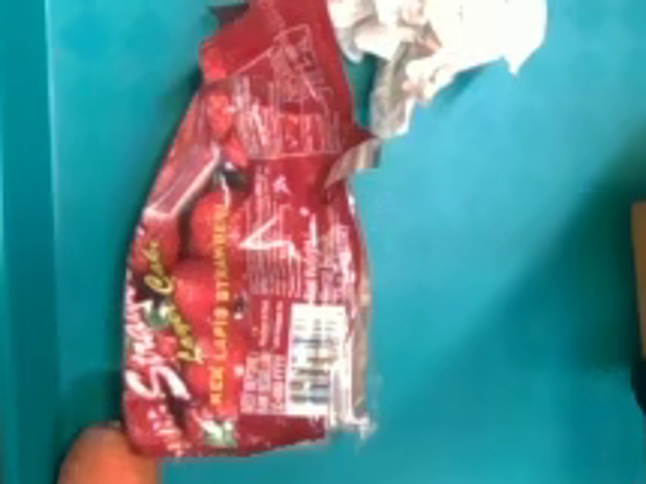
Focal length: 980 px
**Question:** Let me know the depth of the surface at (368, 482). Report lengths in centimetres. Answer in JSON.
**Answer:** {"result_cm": 31}

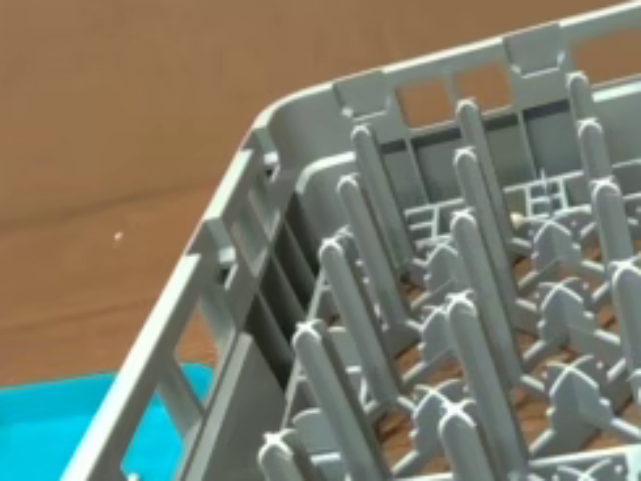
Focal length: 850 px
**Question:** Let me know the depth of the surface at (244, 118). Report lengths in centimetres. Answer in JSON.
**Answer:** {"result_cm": 65}

